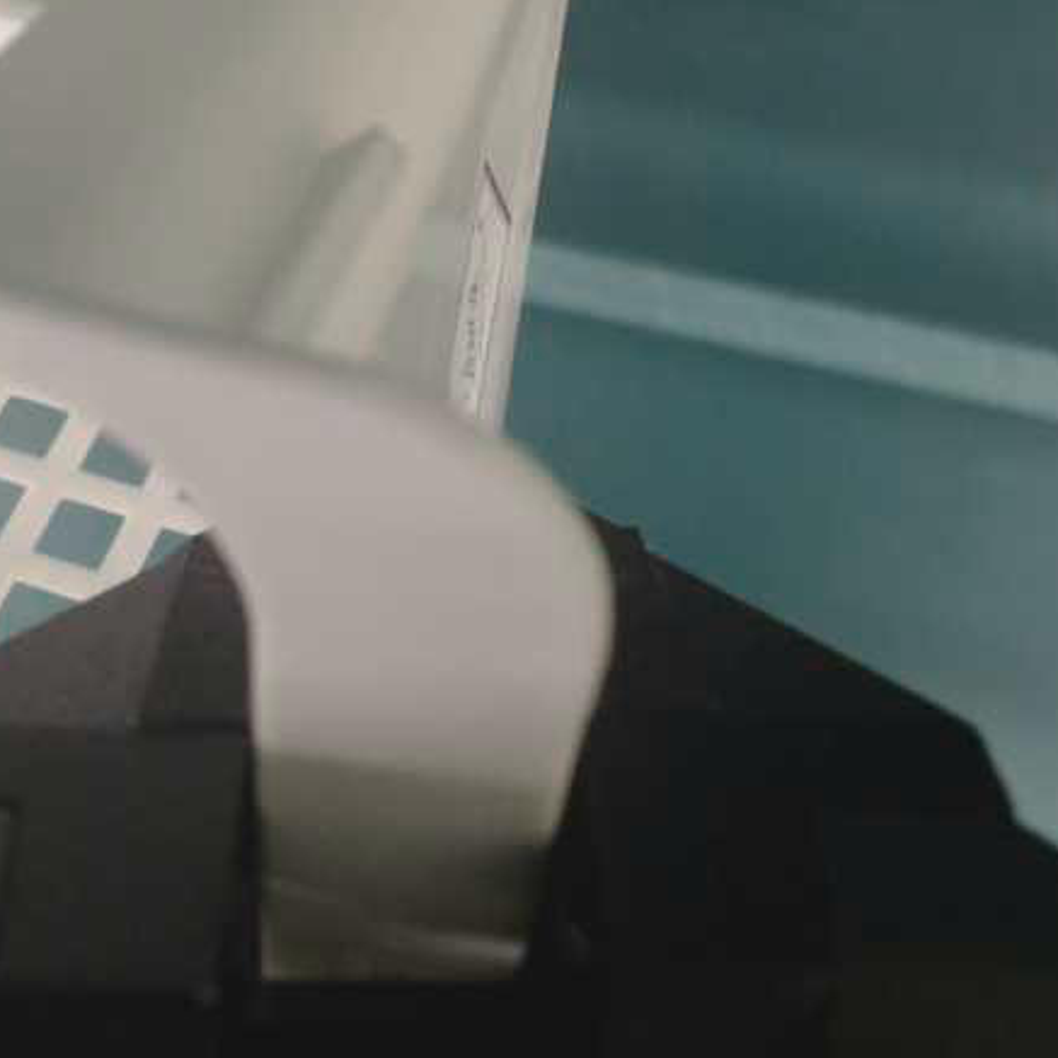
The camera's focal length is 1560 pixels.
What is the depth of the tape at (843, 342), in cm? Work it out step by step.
Real size ≈ 1.3 cm
Opposite edges: (827, 371), (842, 305)
Size in the image = √((842 - 827)² + (371 - 305)²) = 68 px
Distance = focal length × real size / size in the image = 1560 × 1.3 / 68 = 29.8 cm
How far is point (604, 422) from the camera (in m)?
0.313
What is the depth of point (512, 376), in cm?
31.2
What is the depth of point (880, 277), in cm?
27.7
